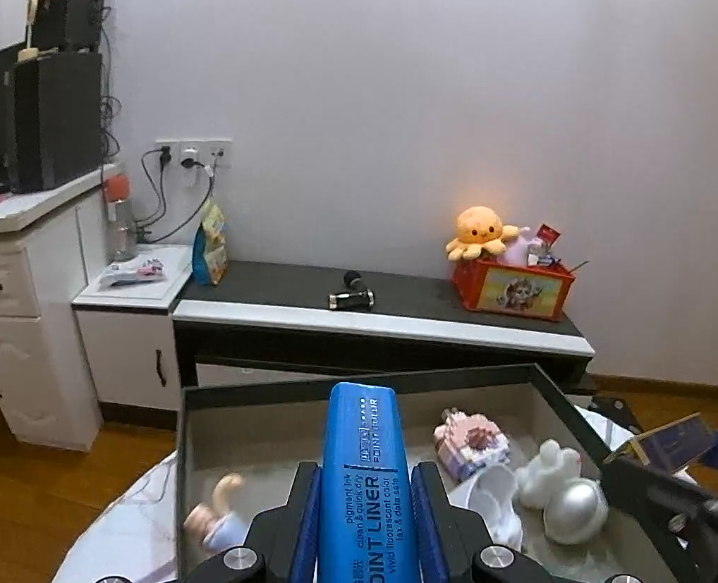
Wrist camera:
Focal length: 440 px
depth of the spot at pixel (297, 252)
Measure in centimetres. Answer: I'd say 137 centimeters.
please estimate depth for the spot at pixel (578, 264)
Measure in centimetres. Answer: Somewhere near 141 centimeters.
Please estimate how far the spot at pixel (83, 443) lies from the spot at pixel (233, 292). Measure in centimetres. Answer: roughly 64 centimeters
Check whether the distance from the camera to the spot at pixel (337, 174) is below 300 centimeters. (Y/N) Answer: Y
